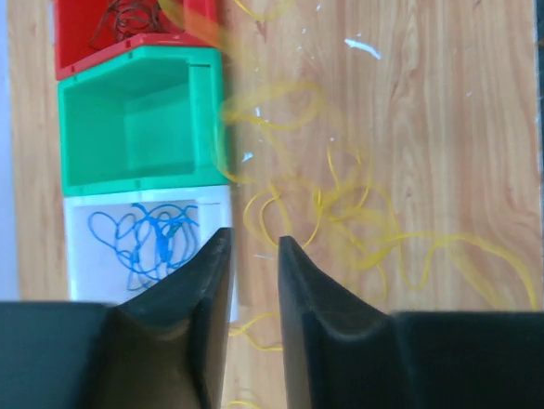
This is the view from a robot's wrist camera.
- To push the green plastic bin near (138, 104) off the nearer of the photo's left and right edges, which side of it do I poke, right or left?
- right
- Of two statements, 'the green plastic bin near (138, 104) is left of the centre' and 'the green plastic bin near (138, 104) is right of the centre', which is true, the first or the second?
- the first
